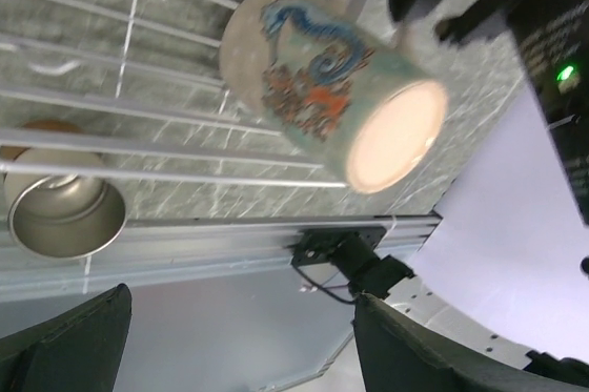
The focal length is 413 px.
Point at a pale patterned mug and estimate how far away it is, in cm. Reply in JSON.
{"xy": [328, 83], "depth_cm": 22.6}
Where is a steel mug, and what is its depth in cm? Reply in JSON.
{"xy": [65, 210], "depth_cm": 33.5}
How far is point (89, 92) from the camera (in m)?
0.31
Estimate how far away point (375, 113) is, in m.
0.21
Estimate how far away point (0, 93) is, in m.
0.28
